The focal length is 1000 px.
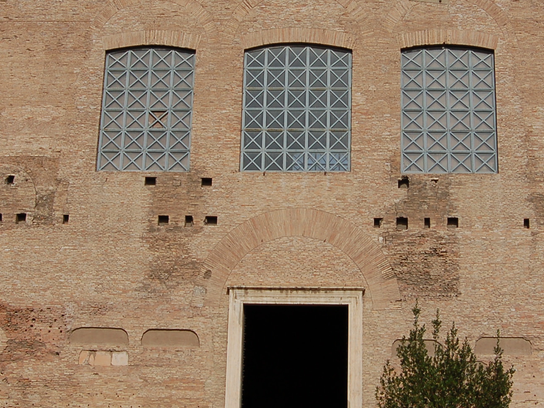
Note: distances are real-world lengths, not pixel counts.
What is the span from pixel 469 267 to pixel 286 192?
3.52 meters

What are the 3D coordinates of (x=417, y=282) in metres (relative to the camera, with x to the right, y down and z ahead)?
(2.54, 1.37, 17.47)

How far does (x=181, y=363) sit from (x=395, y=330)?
3.74 metres

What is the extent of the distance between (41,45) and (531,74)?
939 cm

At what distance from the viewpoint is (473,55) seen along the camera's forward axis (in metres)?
18.8

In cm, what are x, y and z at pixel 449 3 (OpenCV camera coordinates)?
(341, -386, 1894)

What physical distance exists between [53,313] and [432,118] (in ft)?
25.2

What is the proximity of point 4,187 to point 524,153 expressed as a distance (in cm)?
958

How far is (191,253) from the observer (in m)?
17.9

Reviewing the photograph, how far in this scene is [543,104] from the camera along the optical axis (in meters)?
18.3

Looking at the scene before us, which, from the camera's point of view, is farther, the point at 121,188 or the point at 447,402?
the point at 121,188

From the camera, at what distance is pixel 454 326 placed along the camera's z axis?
17.1 m

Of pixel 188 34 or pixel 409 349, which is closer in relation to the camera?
pixel 409 349

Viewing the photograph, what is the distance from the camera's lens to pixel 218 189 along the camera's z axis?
1822cm

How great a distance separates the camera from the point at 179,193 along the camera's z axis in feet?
59.9

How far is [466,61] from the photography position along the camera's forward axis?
18.8 metres

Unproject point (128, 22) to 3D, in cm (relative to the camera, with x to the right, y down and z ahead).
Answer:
(-278, -352, 1938)

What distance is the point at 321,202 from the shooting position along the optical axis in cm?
1798

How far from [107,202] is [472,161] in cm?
669

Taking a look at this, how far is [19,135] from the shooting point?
62.1 feet

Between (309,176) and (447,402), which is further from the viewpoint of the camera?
(309,176)
